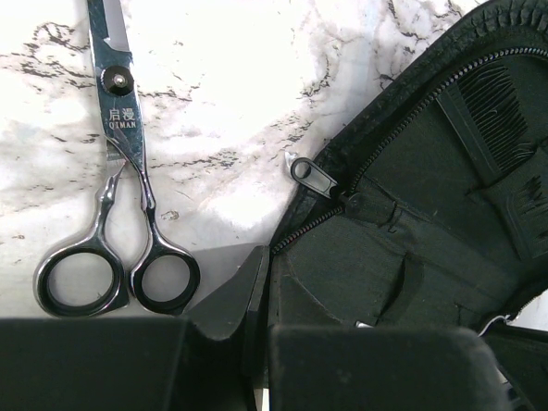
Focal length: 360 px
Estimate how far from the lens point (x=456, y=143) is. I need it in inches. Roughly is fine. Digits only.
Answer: 6
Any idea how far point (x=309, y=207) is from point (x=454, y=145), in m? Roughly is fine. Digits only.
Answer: 0.07
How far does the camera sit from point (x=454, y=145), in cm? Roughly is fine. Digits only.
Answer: 16
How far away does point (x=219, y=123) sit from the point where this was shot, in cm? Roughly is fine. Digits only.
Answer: 13
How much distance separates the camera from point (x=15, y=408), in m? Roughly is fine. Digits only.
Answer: 0.03
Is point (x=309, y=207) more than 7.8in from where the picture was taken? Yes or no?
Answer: no
